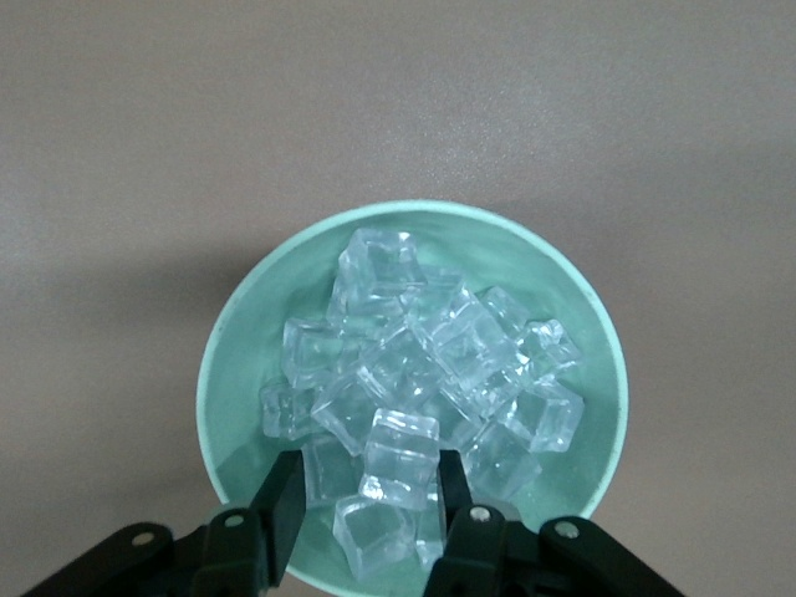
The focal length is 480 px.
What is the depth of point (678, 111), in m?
0.185
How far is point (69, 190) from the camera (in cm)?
18.5
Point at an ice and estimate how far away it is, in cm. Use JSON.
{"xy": [402, 450], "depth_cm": 16.7}
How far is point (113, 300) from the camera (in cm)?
19.2
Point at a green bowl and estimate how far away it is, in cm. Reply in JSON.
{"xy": [495, 251], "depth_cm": 15.3}
